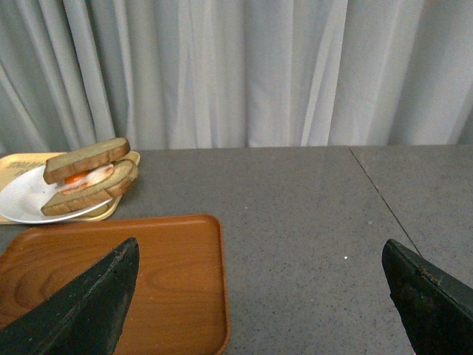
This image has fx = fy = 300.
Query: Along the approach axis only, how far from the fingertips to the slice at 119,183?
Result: 33.0 centimeters
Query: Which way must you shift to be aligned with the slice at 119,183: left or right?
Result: Left
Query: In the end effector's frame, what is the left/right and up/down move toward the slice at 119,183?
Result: Left by 19.8 centimeters / down by 16.9 centimeters
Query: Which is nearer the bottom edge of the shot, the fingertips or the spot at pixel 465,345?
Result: The spot at pixel 465,345
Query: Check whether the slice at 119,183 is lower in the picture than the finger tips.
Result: No
